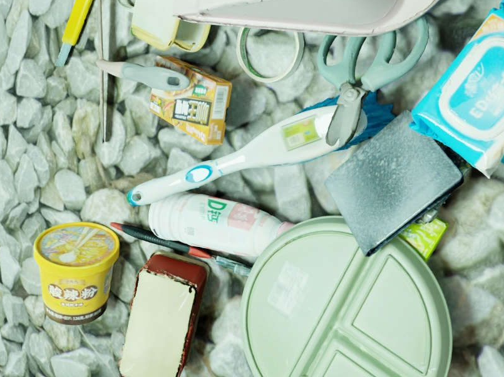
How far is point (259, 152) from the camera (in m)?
0.614
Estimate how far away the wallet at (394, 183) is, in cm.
56.0
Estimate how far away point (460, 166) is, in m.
0.543
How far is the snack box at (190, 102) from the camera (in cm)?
70.7
